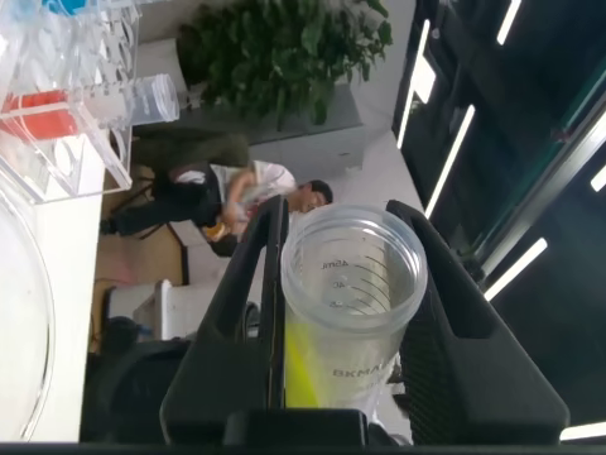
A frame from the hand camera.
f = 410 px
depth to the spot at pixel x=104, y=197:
2.13 metres
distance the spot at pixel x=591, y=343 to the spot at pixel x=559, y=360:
0.41 metres
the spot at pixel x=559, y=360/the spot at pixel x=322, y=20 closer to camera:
the spot at pixel x=322, y=20
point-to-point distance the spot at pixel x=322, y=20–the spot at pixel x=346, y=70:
0.38 metres
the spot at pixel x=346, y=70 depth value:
3.03 metres
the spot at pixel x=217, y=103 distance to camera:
2.90 metres
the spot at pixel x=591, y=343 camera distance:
3.50 metres
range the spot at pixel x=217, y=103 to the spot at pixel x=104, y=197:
1.14 metres
